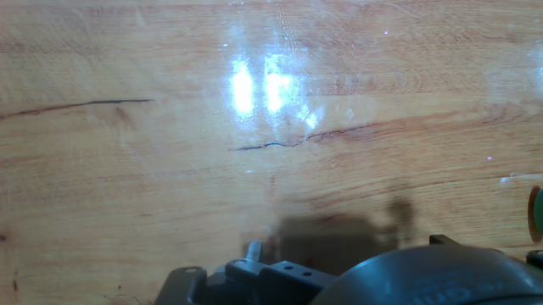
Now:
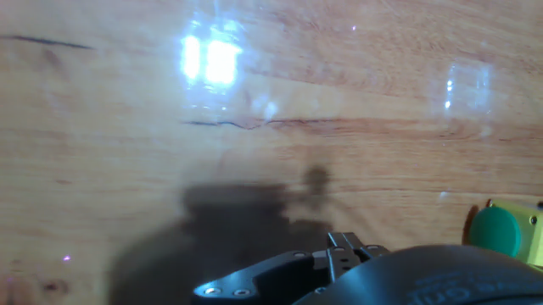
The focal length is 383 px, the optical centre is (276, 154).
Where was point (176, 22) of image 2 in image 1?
[216, 66]
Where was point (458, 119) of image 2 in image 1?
[499, 104]
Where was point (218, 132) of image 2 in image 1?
[265, 153]
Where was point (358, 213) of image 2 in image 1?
[411, 210]
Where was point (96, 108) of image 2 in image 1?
[162, 150]
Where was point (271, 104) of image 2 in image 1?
[309, 121]
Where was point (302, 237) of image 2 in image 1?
[359, 240]
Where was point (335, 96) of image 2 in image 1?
[368, 102]
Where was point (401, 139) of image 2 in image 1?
[442, 132]
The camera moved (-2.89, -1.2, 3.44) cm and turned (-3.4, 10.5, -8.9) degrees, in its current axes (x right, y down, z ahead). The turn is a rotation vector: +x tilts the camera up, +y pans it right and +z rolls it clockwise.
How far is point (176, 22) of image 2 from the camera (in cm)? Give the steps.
Match in image 1: (216, 66)
Lens distortion: small
Without the rotation = (216, 66) rotated by (3.4, -10.5, 8.9) degrees = (157, 23)
Shift in x = 157 − 176 = -19 px
Pixels from centre = 157 − 276 = -119 px
Depth = (focal length × move right − pixels from centre × move ahead) / shift = (383 × (-2.89) − (-119) × 3.44) / (-19) = (-1106.87 − (-409.36)) / (-19) = -697.51 / (-19) = 36.7 cm
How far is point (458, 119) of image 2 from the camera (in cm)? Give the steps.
Match in image 1: (499, 104)
Lens distortion: small
Without the rotation = (499, 104) rotated by (3.4, -10.5, 8.9) degrees = (421, 113)
Shift in x = 421 − 458 = -37 px
Pixels from centre = 421 − 276 = 145 px
Depth = (focal length × move right − pixels from centre × move ahead) / shift = (383 × (-2.89) − 145 × 3.44) / (-37) = (-1106.87 − 498.8) / (-37) = -1605.67 / (-37) = 43.4 cm
